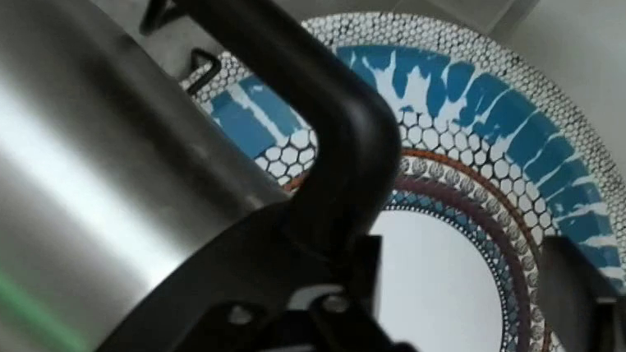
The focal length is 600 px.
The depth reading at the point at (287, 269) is 155 mm.
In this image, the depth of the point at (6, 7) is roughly 185 mm.
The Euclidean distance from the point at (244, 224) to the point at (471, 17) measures 451 mm.
